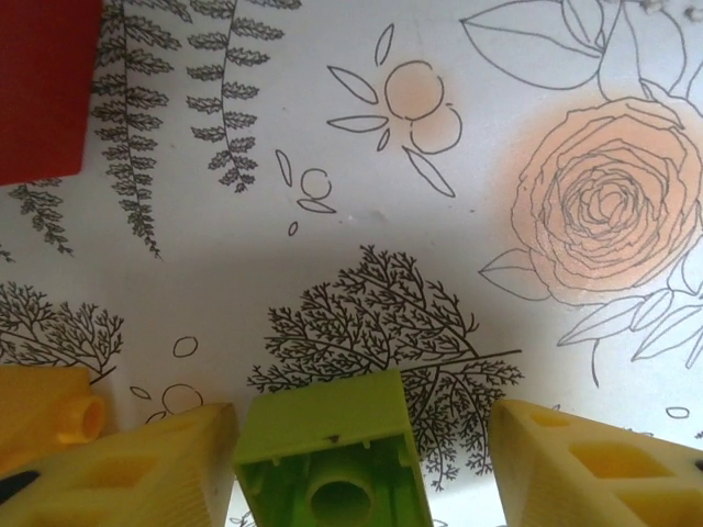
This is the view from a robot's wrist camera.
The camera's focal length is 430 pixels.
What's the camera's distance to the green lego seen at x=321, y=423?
3.2 inches.
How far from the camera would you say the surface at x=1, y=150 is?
2.5 inches.
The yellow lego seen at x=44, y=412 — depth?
3.3 inches.
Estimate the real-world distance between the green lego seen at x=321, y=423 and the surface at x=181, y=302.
1.5 inches.
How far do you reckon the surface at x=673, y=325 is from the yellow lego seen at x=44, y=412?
5.1 inches.
